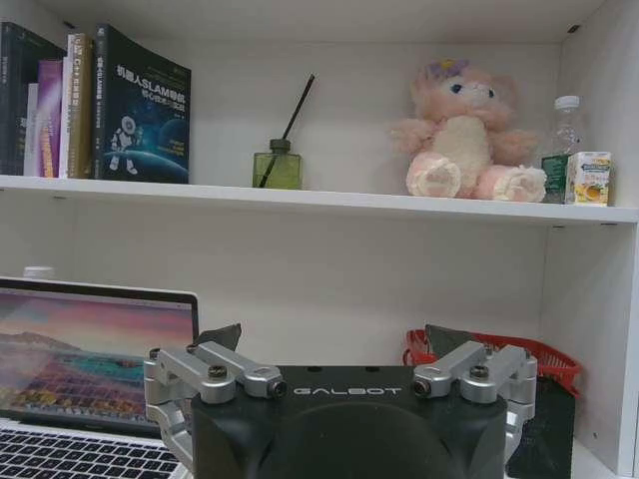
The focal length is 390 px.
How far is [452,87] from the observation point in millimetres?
639

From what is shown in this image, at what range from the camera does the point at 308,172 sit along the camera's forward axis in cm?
75.8

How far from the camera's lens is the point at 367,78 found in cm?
74.1

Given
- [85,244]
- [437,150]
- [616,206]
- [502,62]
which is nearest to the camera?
[616,206]

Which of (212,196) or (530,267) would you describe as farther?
(530,267)

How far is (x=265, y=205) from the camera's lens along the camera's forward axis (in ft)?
1.983

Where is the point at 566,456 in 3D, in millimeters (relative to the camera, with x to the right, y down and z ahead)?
(297, 254, 457)

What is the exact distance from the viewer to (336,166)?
0.751 metres

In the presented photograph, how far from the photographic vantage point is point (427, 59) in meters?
0.728

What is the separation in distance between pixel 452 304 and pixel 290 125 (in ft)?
1.500

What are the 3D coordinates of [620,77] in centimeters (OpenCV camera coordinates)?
(42.0, -22.7, 53.2)

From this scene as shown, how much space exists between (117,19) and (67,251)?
46.4 centimetres

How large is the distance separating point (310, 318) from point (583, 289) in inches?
18.05

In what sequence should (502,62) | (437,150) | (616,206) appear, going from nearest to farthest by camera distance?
(616,206) → (437,150) → (502,62)

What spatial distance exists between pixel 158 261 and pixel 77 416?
35.5 centimetres

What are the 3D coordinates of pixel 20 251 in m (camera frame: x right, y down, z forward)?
(-0.522, 0.017, 0.684)

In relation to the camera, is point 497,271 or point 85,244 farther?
point 85,244

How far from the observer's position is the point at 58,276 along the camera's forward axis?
0.776 metres

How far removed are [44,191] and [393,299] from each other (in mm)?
617

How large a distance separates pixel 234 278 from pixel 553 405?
559 millimetres

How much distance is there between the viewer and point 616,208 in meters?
0.483

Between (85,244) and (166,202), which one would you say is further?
(85,244)

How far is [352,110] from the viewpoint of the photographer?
2.446ft
